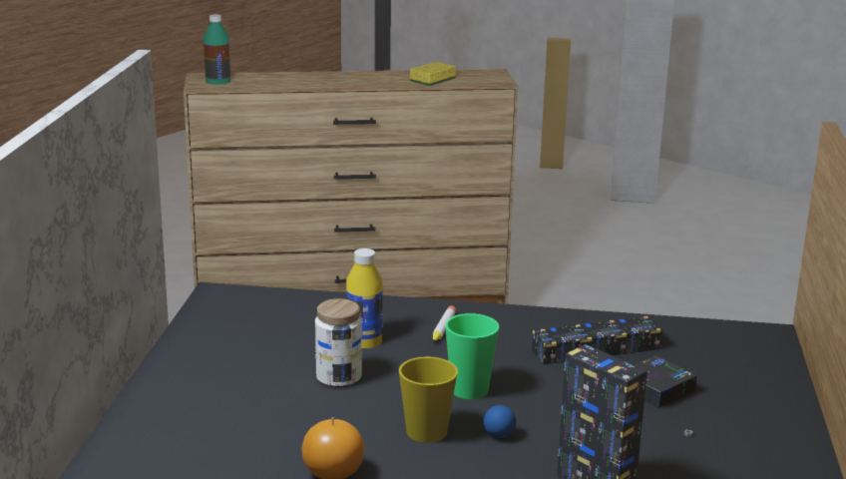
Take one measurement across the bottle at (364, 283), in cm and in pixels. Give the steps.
Physical size ~ 15.2 cm
Edge pixels: (364, 248), (364, 347)
Size in pixels = 347 - 248 = 99 px
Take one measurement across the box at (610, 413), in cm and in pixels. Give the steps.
Physical size ~ 10.0 cm
Edge pixels: (562, 410), (642, 416)
Size in pixels = sqrt((642 - 562)**2 + (416 - 410)**2) = 80 px
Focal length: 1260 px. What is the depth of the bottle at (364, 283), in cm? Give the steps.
Distance = focal length * physical size / size in pixels = 1260 * 15.2 / 99 = 193.5 cm
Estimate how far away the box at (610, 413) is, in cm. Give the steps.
Distance = focal length * physical size / size in pixels = 1260 * 10.0 / 80 = 157.5 cm
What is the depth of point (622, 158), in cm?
474.0
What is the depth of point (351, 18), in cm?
613.6
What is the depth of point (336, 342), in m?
1.75
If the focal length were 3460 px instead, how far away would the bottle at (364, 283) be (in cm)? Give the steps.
Distance = focal length * physical size / size in pixels = 3460 * 15.2 / 99 = 531.2 cm
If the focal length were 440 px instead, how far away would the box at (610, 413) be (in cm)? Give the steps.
Distance = focal length * physical size / size in pixels = 440 * 10.0 / 80 = 55.0 cm
